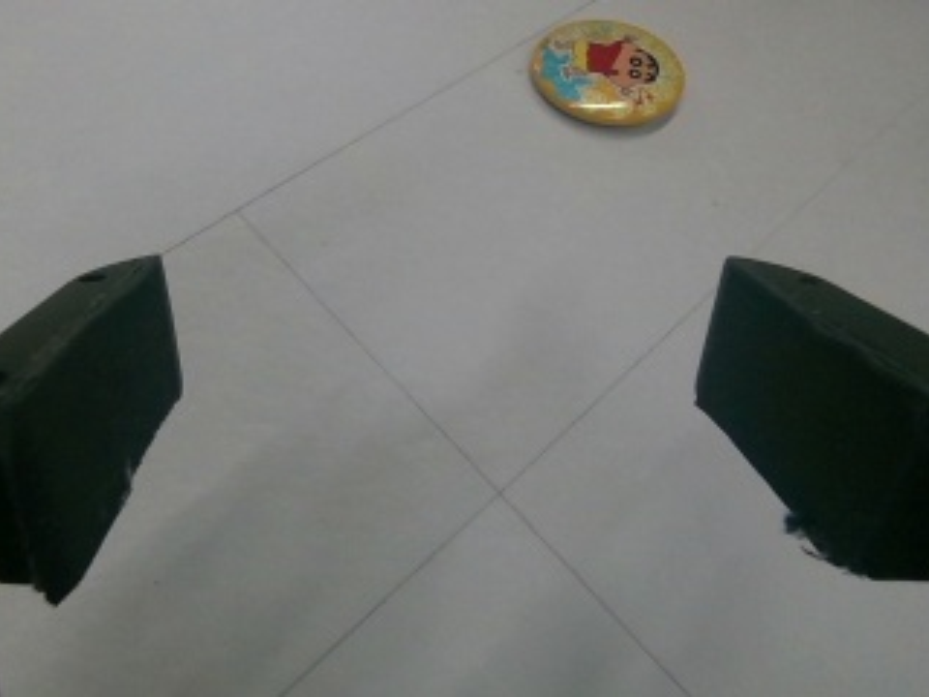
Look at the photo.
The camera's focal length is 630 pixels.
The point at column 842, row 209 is 0 mm above the table.
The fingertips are 32 mm off the table.
